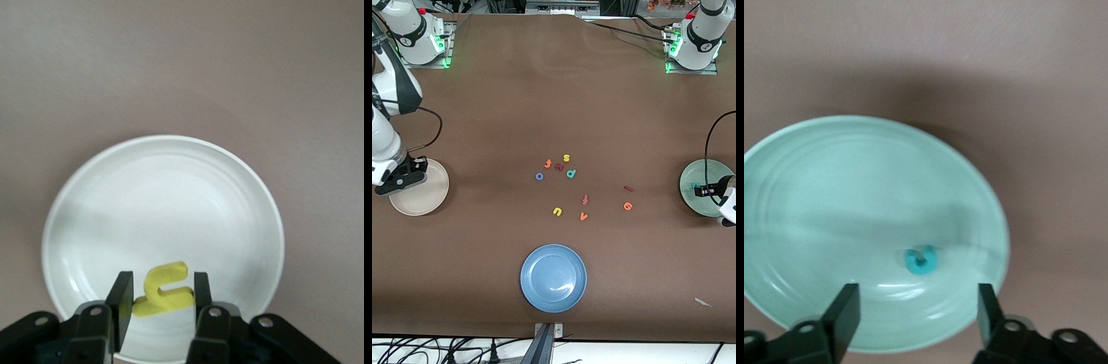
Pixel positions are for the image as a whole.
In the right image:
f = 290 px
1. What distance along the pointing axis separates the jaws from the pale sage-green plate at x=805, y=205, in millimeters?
about 55 millimeters
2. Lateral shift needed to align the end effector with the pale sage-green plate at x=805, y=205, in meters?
left: 0.086 meters
